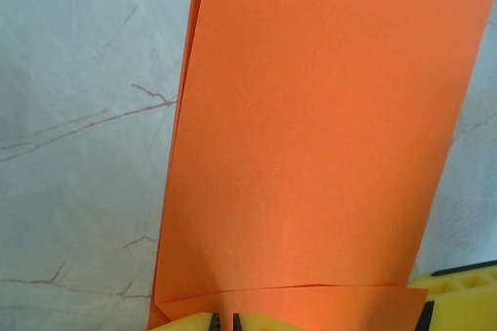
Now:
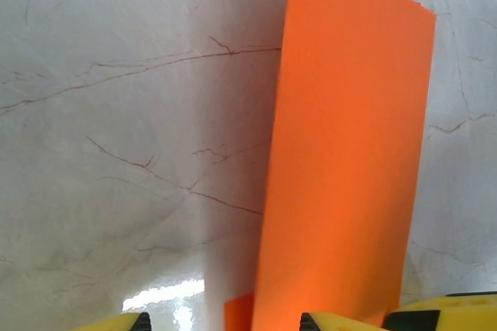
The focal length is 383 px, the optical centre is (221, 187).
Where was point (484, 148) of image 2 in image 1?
[475, 161]
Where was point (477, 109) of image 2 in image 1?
[468, 119]
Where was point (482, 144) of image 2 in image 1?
[473, 156]
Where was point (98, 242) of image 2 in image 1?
out of view
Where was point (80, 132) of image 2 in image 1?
out of view
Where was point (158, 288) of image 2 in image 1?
out of view
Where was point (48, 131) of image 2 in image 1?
out of view
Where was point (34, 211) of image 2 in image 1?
out of view
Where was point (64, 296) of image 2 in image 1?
out of view
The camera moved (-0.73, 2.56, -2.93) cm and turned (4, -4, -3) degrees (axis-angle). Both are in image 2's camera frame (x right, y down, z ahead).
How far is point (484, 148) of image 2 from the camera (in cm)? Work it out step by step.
Same point in image 1: (475, 161)
Lens distortion: small
Corrected for the turn = (475, 161) rotated by (-4, 4, 3) degrees = (515, 202)
Shift in y = 202 − 148 = 54 px
Pixels from centre = 202 − 187 = 15 px
Depth = (focal length × move down − pixels from centre × move ahead) / shift = (383 × 2.56 − 15 × (-2.93)) / 54 = (980.48 − (-43.95)) / 54 = 1024.43 / 54 = 19.0 cm
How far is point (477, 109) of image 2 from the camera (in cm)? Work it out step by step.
Same point in image 1: (468, 119)
Lens distortion: small
Corrected for the turn = (468, 119) rotated by (-4, 4, 3) degrees = (508, 158)
Shift in y = 158 − 109 = 49 px
Pixels from centre = 158 − 187 = -29 px
Depth = (focal length × move down − pixels from centre × move ahead) / shift = (383 × 2.56 − (-29) × (-2.93)) / 49 = (980.48 − 84.97) / 49 = 895.51 / 49 = 18.3 cm
